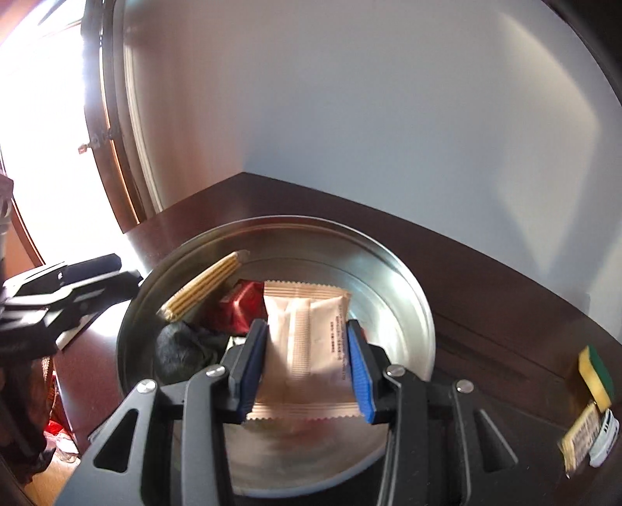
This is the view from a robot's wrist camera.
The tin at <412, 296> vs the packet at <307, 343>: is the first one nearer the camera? no
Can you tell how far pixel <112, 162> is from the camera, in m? 0.906
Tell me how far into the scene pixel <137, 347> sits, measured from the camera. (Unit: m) 0.164
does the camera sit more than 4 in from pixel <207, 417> no
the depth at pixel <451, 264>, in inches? 12.3
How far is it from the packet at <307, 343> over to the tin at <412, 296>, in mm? 119
